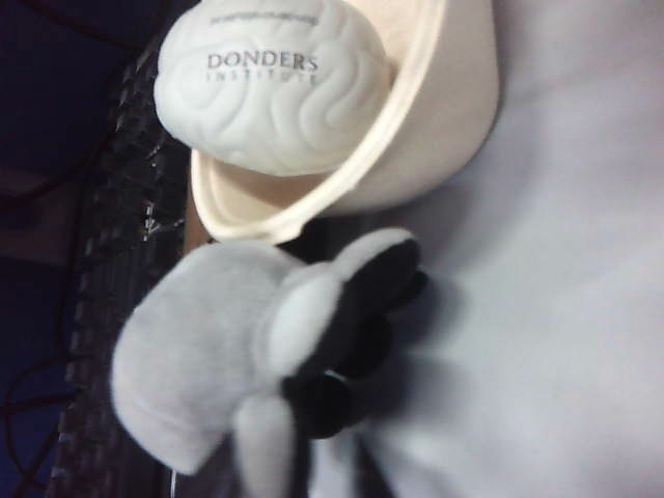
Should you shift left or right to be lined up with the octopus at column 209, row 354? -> Left
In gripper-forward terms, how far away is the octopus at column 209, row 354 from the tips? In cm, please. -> 1.3cm
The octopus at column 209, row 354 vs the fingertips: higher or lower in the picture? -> Higher
